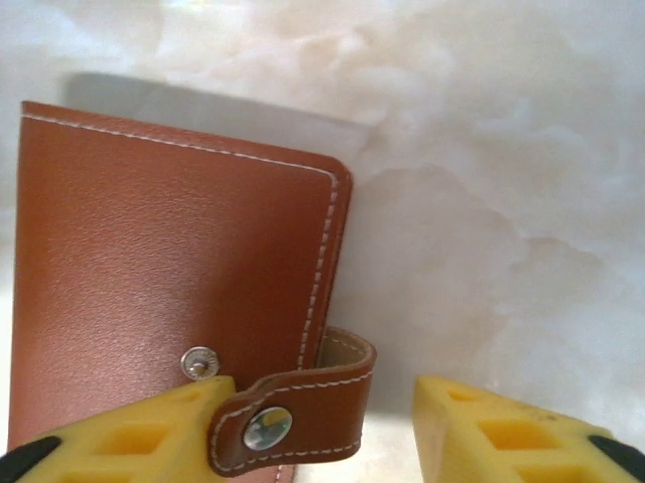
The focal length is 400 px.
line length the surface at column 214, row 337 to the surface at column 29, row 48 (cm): 8.6
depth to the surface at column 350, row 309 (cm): 10.2
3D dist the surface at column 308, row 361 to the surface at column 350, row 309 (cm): 1.8
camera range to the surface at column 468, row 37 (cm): 8.8
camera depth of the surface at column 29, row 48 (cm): 9.9
